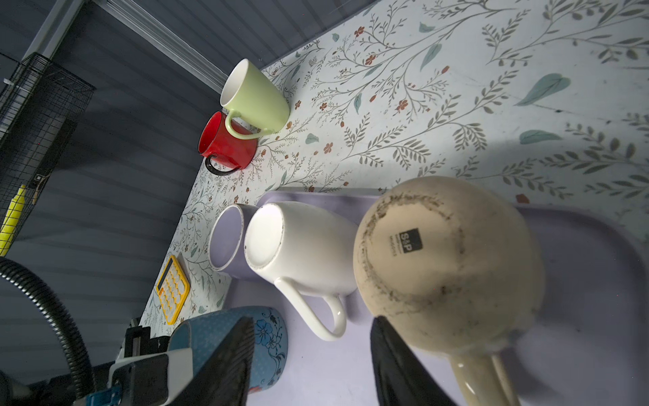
Suppose the blue mug at x=199, y=334 and the red enamel mug at x=231, y=151 traded spots. Would the blue mug at x=199, y=334 then be nearer the camera than the red enamel mug at x=231, y=151?
no
With focus locked on the beige mug at x=449, y=264, does the red enamel mug at x=231, y=151 sit in front of the focus or behind the focus?
behind the focus
Which image direction, right or left, takes a centred tool away from the tray at x=578, y=360?
left
Suppose the blue mug at x=199, y=334 is pushed on its left side, camera view. Does it slide toward the beige mug at x=449, y=264?
yes
After the wrist spins the camera half a turn around its viewing axis, where would the beige mug at x=449, y=264 be relative to the red enamel mug at x=231, y=151: left or right?
left
